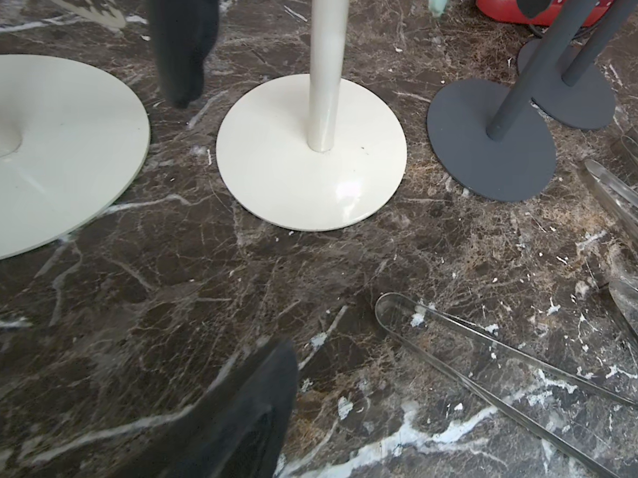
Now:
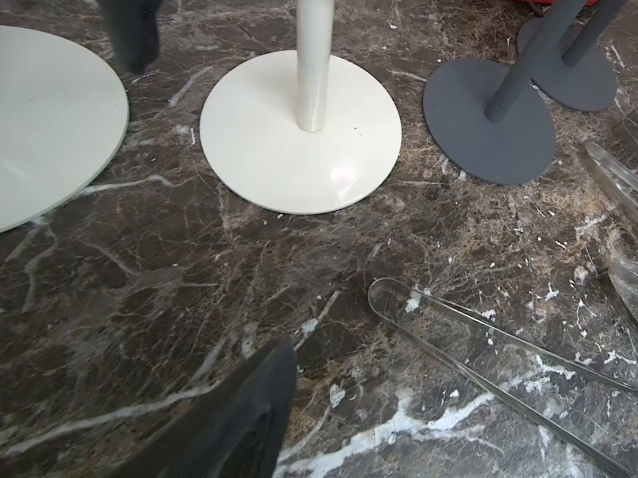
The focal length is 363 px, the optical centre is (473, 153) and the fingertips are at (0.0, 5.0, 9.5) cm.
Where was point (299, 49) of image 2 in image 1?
[311, 75]
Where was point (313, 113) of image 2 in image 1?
[323, 134]
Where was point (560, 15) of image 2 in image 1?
[558, 36]
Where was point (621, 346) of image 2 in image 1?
[622, 360]
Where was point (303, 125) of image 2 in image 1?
[313, 145]
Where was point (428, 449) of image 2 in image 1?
[433, 461]
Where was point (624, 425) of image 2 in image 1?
[626, 440]
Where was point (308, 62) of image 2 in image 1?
[320, 86]
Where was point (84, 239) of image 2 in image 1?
[107, 256]
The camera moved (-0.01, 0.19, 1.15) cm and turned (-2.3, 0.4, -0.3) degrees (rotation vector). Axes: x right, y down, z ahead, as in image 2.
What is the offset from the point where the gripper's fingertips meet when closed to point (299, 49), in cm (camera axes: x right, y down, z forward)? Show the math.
Match in image 1: (311, 75)
Lens distortion: small
Corrected for the turn = (311, 75) rotated by (2.3, -0.4, 0.3) degrees = (307, 58)
Shift in y = 58 - 49 = 9 px, too small to triangulate
Depth ≈ 21.8 cm
Right of the camera ≈ -10.5 cm
Down from the camera ≈ -5.8 cm
From the fingertips = (right, down, depth) - fingertips = (-10.5, -5.8, 21.8) - (0.0, 5.0, 9.5) = (-10.5, -10.8, 12.3) cm
Between the fingers? no
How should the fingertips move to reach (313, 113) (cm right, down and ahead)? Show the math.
Match in image 1: (323, 134)
Lens distortion: small
Corrected for the turn = (323, 134) rotated by (2.3, -0.4, 0.3) degrees = (320, 118)
Shift in x = 320 - 313 = 7 px, too small to triangulate
Depth ≈ 25.9 cm
Right of the camera ≈ -11.4 cm
Down from the camera ≈ -2.7 cm
From the fingertips = (right, down, depth) - fingertips = (-11.4, -2.7, 25.9) - (0.0, 5.0, 9.5) = (-11.4, -7.7, 16.4) cm
Between the fingers? no
